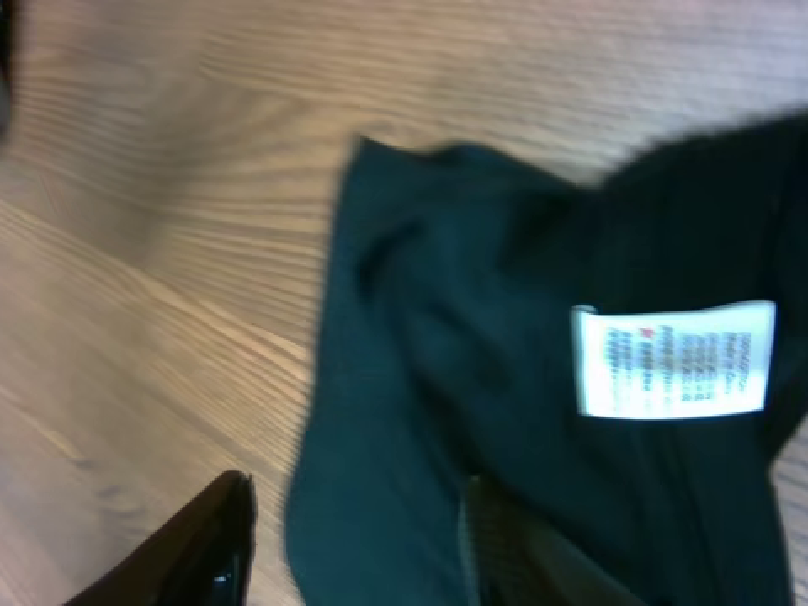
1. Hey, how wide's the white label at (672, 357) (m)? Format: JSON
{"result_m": 0.036}
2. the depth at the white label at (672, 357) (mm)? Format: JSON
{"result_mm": 181}
